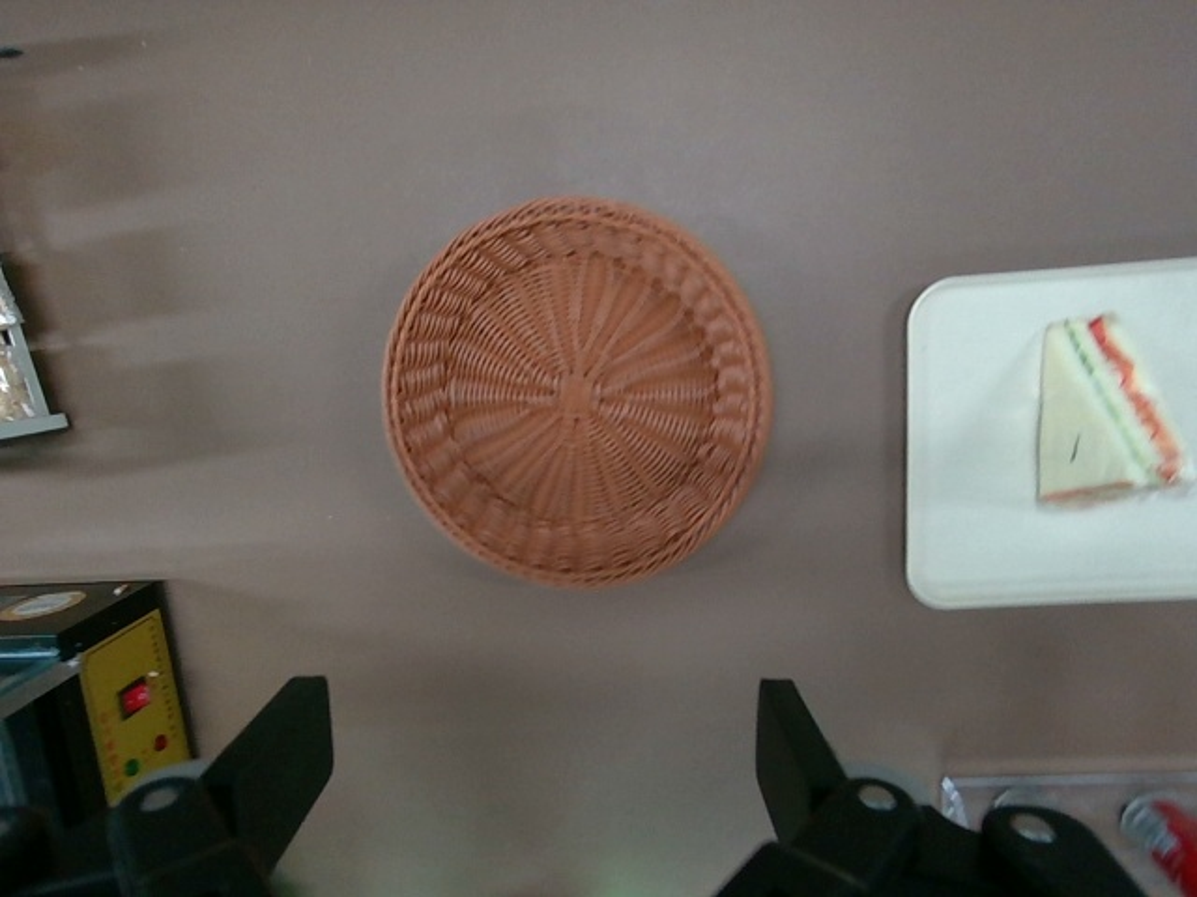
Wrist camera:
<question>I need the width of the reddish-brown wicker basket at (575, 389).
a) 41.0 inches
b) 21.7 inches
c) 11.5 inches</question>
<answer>c</answer>
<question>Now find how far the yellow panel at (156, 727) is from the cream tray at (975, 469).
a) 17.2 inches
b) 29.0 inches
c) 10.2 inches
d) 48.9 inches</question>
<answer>b</answer>
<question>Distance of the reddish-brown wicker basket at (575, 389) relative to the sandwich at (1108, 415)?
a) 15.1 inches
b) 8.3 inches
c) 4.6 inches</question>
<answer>a</answer>
